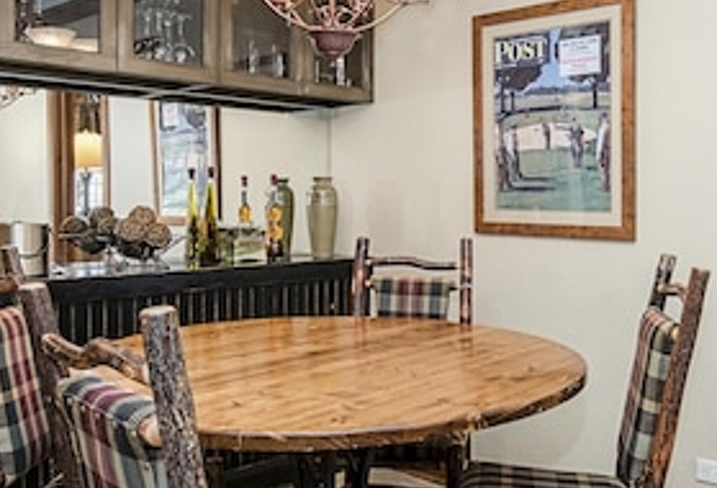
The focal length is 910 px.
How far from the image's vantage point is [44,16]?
128 inches

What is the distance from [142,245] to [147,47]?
29.3 inches

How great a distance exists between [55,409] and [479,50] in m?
2.78

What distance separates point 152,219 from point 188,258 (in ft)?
1.11

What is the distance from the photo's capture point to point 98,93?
13.1 ft

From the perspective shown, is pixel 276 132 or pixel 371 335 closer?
pixel 371 335

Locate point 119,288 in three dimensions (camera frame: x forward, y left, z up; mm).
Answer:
(3432, 858, -172)

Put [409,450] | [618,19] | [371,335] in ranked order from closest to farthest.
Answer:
[371,335] < [618,19] < [409,450]

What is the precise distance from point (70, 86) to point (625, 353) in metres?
2.41

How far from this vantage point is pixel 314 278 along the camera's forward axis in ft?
13.7

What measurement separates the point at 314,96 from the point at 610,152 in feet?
4.70

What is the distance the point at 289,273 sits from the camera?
13.3 ft

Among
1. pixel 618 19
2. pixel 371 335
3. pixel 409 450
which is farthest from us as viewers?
pixel 409 450

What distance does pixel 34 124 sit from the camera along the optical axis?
12.9ft

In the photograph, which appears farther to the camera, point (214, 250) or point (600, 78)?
point (214, 250)

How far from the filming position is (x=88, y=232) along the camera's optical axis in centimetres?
361

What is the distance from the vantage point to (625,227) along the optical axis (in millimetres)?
3251

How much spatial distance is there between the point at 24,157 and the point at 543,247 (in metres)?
2.12

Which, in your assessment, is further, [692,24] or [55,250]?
[55,250]

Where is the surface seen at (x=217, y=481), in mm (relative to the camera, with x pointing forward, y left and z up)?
(2328, 354, -606)

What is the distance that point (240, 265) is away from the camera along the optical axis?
12.7 feet

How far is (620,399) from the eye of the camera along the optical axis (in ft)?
10.8

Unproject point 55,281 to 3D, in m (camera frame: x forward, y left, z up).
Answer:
(3.28, 1.03, -0.14)
